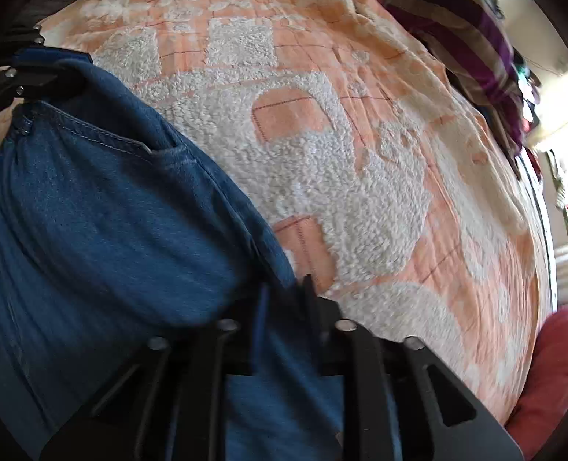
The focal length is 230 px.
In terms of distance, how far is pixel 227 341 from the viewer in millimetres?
68

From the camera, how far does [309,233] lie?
12.4cm

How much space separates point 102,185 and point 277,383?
136mm

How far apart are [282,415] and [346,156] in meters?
0.167

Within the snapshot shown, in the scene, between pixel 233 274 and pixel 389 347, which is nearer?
pixel 389 347

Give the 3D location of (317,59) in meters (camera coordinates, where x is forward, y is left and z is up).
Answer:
(0.166, -0.032, 0.162)

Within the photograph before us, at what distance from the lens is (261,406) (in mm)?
90

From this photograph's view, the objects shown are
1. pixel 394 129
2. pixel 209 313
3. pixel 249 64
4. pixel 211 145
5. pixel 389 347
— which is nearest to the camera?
pixel 389 347

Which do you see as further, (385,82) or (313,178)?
(385,82)

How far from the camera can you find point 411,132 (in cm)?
18.1

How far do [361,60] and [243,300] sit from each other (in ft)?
0.863

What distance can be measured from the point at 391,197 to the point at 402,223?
0.020 meters

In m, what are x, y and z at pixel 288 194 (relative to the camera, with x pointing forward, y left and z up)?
(0.125, -0.003, 0.020)

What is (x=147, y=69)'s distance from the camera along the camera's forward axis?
0.112 meters

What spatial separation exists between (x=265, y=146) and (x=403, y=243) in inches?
4.47

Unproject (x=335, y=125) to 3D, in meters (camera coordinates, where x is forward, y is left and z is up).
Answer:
(0.149, -0.038, 0.077)

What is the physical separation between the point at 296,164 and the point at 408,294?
0.115m

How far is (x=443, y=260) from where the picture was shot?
15.4 cm

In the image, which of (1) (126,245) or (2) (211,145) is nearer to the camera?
(1) (126,245)

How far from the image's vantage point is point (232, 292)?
103 mm

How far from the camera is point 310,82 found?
153 mm

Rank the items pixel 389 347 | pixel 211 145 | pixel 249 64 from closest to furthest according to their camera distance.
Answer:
1. pixel 389 347
2. pixel 211 145
3. pixel 249 64

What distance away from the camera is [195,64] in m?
0.126
